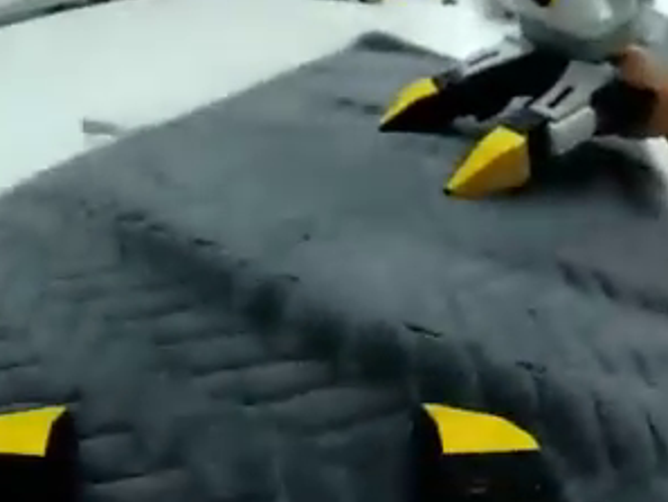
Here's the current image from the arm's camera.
Query: As seen in the photo, which lies farther from the camera: the spot at 334,106 or the spot at 172,485?
Result: The spot at 334,106
Query: Along the viewing direction, how far away is the spot at 133,469? Answer in inches.
Result: 4.4 inches
Query: Find the dark grey towel and give the pixel. Write "None" for anything that's not in the picture.
Result: 250,296
